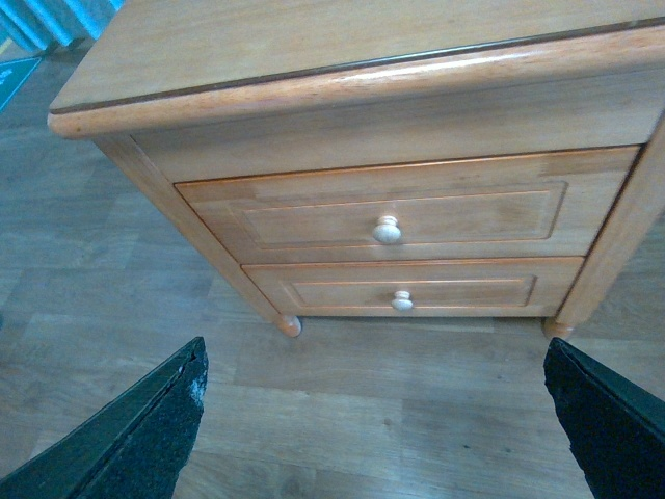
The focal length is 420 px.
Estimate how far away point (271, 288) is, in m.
0.540
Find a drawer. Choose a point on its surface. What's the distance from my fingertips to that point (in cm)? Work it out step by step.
Where the fingertips would meet: pixel (365, 347), depth ≈ 10.0 cm
Drawer: pixel (527, 205), depth ≈ 34.2 cm
Ahead = object depth - fingertip depth = 34.2 - 10.0 = 24.2 cm
Right of the fingertips ≈ 15.3 cm
Down from the fingertips ≈ -6.3 cm
Total distance = √(ahead² + right² + down²) = √(24.2² + 15.3² + (-6.3)²) = 29.3 cm
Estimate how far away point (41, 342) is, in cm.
83.3
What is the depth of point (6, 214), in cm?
108.7
